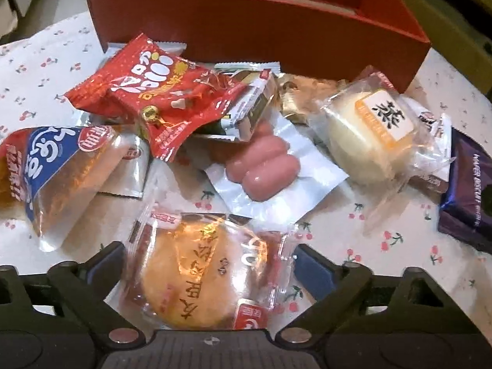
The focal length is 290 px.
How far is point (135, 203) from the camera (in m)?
0.17
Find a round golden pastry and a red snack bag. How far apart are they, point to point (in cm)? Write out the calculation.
Round golden pastry: at (198, 270), depth: about 12.8 cm
Red snack bag: at (150, 85), depth: about 16.9 cm
Offset across the image: about 10.3 cm
Depth offset = 16.9 - 12.8 = 4.1 cm
Distance = sqrt(offset across the image^2 + depth offset^2) = sqrt(10.3^2 + 4.1^2) = 11.1 cm
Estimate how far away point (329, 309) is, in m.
0.07
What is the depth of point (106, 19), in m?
0.21
